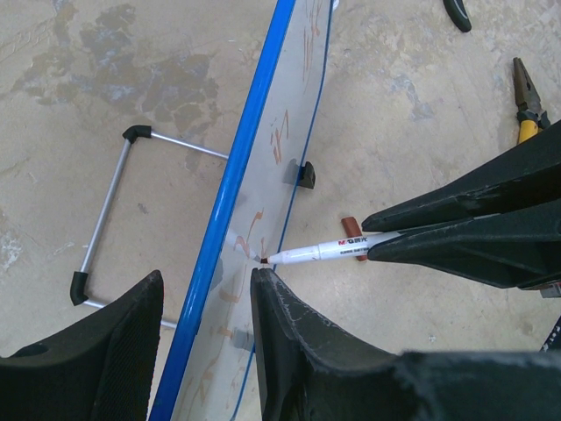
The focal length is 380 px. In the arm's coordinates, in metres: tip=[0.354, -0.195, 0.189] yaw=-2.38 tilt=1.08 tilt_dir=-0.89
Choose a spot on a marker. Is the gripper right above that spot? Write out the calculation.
Marker: pixel (350, 247)
Going straight down, the gripper lands at: (213, 275)
Gap right in the image ≈ 0.074 m
Gap up in the image ≈ 0.018 m
Image right, in the arm's axes = (cos(yaw), sin(yaw)) = (cos(-2.38), sin(-2.38)) = (-0.724, -0.690)
Image up, in the arm's axes = (-sin(yaw), cos(yaw)) = (0.690, -0.724)
Move = gap right × image right + gap up × image up = 0.074 × (-0.724, -0.690) + 0.018 × (0.690, -0.724) = (-0.041, -0.064) m
Target = tip + move = (0.354, -0.195) + (-0.041, -0.064) = (0.313, -0.259) m
Distance to move = √((-0.041)² + (-0.064)²) = 0.076 m
Lined up (within 0.02 m)? 0.076 ≥ 0.02, so no
